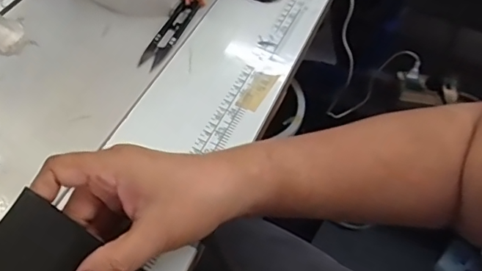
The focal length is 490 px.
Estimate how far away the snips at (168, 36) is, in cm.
49.5
